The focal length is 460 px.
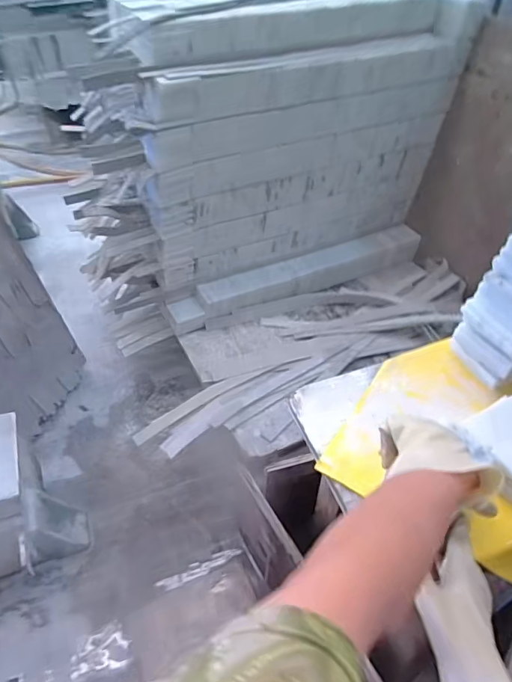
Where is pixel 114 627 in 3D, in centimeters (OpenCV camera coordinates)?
(-37.2, 75.3, 121.7)

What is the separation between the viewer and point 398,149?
5.194 feet

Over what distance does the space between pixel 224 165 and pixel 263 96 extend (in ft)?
0.697

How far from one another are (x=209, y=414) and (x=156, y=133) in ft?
2.538

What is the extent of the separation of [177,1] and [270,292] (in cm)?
89.8

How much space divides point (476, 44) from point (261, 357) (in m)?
1.138

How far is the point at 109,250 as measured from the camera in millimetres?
1578

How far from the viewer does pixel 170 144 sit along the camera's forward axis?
1.258 meters

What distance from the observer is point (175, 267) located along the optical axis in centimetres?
150.3

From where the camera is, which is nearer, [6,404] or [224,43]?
[224,43]

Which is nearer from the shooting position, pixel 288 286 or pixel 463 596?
pixel 463 596

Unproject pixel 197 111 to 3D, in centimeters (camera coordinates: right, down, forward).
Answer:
(-15.5, -61.5, 124.3)

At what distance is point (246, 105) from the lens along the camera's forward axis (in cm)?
128.3

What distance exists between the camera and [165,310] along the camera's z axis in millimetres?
1622

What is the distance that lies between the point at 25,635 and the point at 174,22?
1619 mm

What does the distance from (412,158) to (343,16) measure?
0.538 meters

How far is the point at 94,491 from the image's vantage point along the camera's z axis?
1.435 meters

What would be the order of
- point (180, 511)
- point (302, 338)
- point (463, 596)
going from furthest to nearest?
point (302, 338), point (180, 511), point (463, 596)

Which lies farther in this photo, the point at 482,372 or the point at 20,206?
the point at 20,206

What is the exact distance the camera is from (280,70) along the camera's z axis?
1244 mm

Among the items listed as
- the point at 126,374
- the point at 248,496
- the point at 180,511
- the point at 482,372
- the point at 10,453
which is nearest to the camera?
the point at 482,372

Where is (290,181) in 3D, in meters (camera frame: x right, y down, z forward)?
(0.109, -0.512, 1.486)

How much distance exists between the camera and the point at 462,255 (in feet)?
5.605
